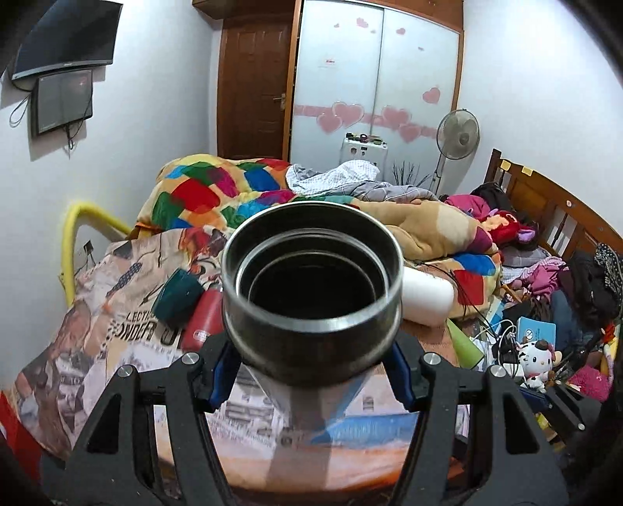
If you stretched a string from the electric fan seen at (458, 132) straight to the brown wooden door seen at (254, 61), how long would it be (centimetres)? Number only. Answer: 215.6
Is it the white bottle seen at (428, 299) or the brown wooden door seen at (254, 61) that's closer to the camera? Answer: white bottle
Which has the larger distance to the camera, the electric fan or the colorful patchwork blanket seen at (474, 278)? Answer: electric fan
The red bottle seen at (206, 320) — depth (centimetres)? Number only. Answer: 29.2
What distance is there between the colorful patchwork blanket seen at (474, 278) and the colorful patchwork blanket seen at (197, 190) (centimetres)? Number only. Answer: 92.6
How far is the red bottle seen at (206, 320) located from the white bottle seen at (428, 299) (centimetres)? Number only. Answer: 32.2
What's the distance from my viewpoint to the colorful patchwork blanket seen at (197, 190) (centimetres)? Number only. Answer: 72.6
